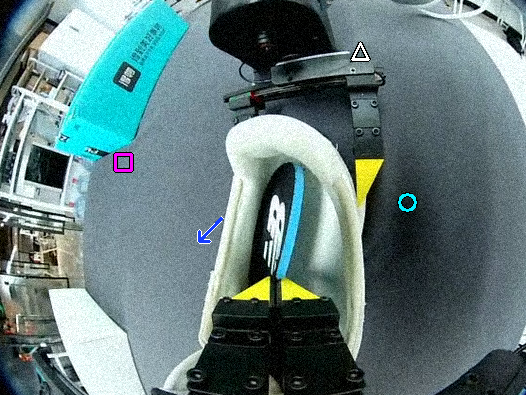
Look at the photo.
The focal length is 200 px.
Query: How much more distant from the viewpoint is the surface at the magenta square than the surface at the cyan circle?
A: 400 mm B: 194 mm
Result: B
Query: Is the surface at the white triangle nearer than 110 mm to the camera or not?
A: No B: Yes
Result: A
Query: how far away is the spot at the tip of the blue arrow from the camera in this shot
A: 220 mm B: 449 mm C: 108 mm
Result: A
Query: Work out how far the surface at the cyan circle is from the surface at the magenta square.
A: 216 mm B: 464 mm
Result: B
